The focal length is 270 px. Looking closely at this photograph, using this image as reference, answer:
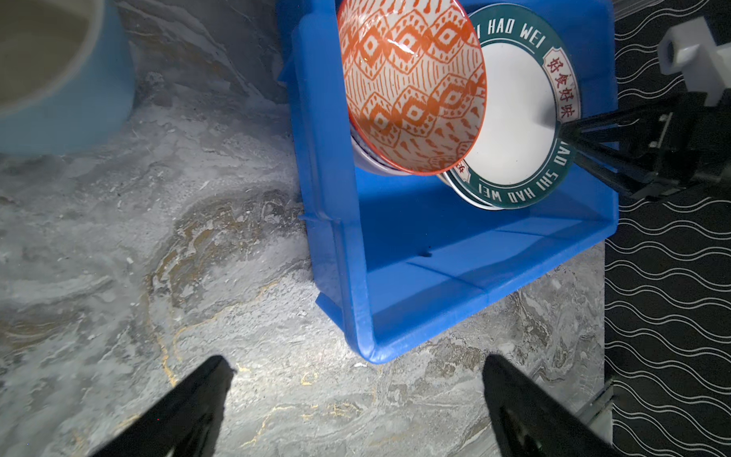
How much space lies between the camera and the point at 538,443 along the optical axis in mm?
64

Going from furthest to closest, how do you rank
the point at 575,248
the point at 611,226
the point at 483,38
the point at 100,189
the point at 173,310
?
the point at 611,226 > the point at 575,248 > the point at 483,38 > the point at 173,310 > the point at 100,189

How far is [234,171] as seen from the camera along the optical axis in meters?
0.192

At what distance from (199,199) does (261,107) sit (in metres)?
0.078

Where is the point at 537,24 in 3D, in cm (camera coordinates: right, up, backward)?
(16.8, 18.8, -26.0)

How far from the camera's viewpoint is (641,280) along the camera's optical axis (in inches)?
22.35

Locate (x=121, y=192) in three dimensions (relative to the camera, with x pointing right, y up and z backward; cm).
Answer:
(-14.9, 2.1, -15.9)

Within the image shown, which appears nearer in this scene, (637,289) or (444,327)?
(444,327)

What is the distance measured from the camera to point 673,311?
534 mm

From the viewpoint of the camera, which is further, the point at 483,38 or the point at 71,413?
the point at 483,38

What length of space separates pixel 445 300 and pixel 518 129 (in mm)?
201

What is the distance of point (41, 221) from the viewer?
0.142 metres

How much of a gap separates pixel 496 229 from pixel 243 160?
0.302m

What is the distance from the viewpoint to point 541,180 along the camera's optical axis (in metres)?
0.296

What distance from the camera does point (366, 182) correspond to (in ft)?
0.815

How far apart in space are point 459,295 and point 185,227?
0.196 metres

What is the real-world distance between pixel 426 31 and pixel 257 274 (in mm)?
212

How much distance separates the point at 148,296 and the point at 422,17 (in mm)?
257

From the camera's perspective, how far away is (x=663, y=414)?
1.850 feet

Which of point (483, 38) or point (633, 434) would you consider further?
point (633, 434)

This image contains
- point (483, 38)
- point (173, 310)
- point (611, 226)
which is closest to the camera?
point (173, 310)

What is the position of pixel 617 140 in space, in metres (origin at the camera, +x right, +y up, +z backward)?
(0.255, 0.084, -0.276)

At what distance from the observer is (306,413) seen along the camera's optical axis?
9.27 inches
